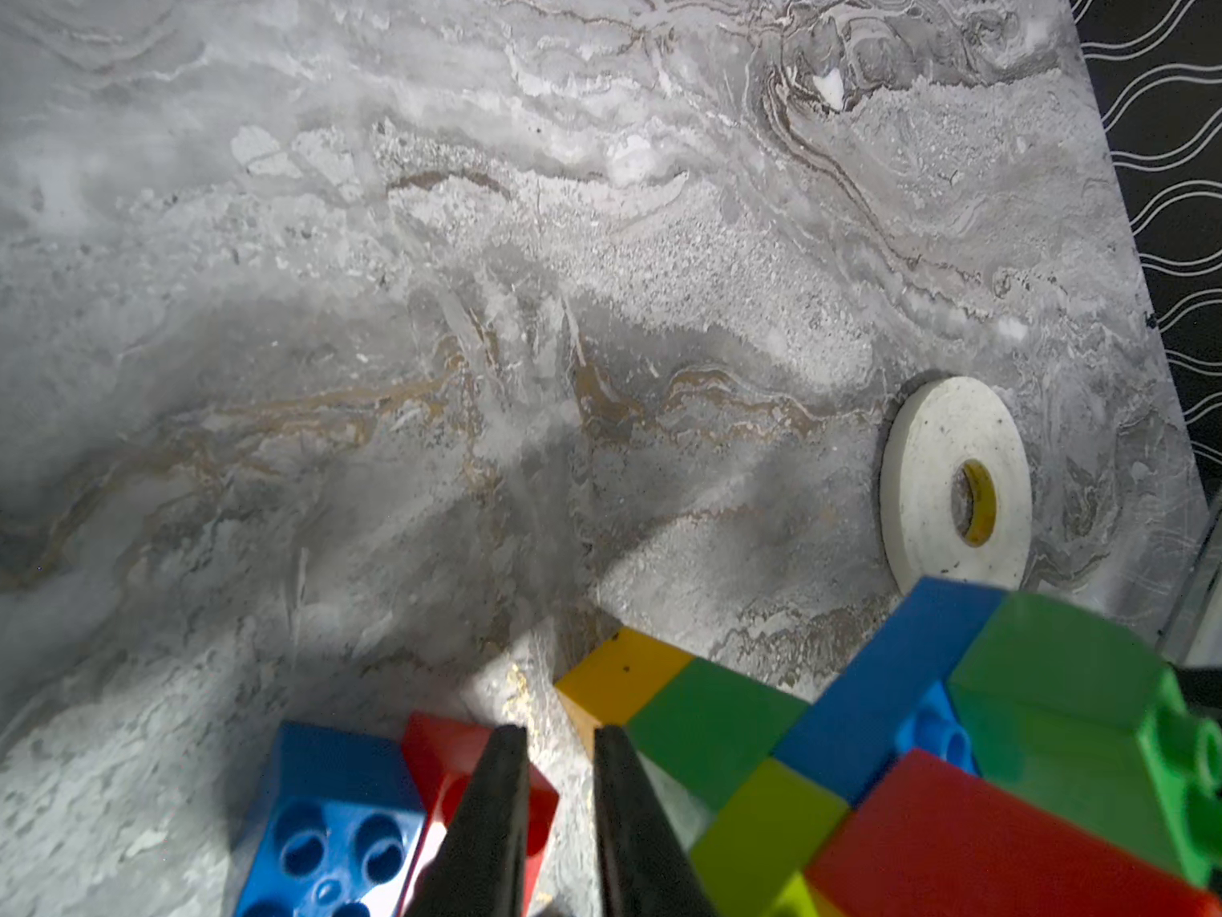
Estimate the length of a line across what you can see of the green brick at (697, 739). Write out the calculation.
True size ≈ 3.1 cm
Opposite edges: (669, 774), (748, 678)
Size in pixels = √((748 - 669)² + (774 - 678)²) = 124 px
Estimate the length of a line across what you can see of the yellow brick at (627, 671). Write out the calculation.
True size ≈ 3.6 cm
Opposite edges: (571, 720), (662, 642)
Size in pixels = √((662 - 571)² + (720 - 642)²) = 120 px
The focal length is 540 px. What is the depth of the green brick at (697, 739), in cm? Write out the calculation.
Distance from the camera = focal length × true size / size in pixels = 540 × 3.1 / 124 = 13.5 cm
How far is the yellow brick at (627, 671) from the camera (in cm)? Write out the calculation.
Distance from the camera = focal length × true size / size in pixels = 540 × 3.6 / 120 = 16.2 cm
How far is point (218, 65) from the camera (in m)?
0.142
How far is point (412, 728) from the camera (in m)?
0.150
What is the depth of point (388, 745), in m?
0.147
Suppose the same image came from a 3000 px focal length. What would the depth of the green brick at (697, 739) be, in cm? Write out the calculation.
Distance from the camera = focal length × true size / size in pixels = 3000 × 3.1 / 124 = 75.0 cm
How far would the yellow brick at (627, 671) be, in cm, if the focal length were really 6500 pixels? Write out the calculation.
Distance from the camera = focal length × true size / size in pixels = 6500 × 3.6 / 120 = 195.0 cm
